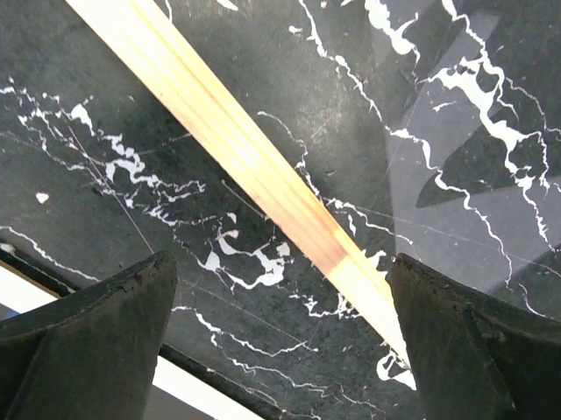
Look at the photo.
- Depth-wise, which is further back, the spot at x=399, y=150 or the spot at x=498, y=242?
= spot at x=498, y=242
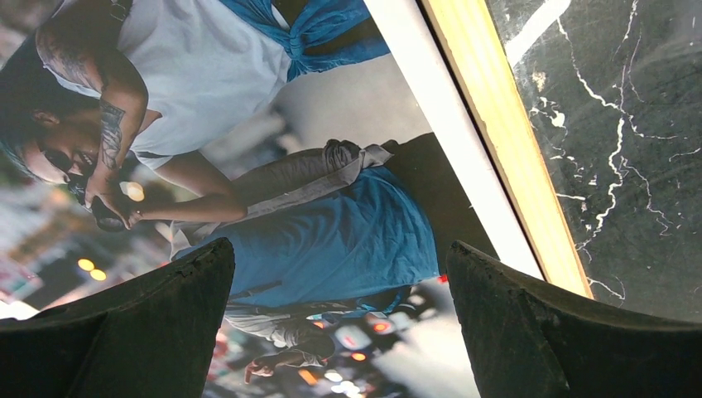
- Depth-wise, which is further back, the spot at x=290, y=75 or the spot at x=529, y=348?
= spot at x=290, y=75
